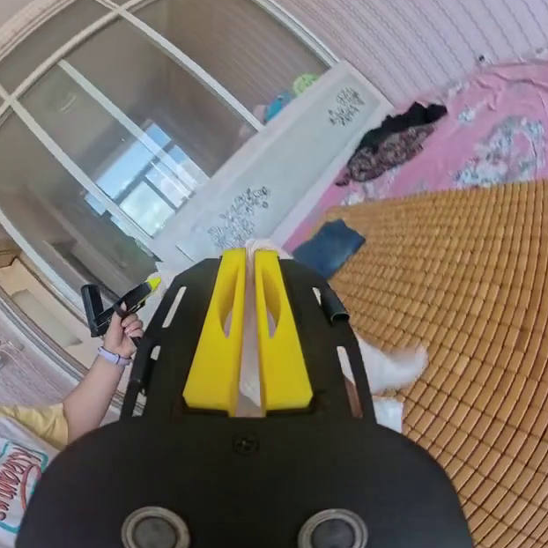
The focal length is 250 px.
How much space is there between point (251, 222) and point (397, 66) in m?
1.544

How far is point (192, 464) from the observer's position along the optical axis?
42 mm

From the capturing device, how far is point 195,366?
67mm

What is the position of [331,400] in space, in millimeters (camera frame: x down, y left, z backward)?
(34, -16, -62)

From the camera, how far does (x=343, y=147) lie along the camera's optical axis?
1.435 meters

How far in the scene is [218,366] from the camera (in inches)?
2.67

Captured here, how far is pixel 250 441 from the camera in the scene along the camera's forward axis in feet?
0.161

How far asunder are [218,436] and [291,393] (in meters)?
0.023

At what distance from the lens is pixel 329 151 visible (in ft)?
4.621

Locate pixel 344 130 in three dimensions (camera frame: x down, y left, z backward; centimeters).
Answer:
(-92.3, -48.7, -142.7)

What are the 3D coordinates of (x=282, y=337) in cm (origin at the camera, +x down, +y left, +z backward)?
(2.0, -0.3, -7.7)

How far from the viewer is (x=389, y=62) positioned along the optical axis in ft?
4.071

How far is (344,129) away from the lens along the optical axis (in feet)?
4.678

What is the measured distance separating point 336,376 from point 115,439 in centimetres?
5.9

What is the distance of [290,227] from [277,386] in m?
1.354

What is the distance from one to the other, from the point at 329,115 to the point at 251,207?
823 millimetres

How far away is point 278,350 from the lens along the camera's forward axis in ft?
0.242

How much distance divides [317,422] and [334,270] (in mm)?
817
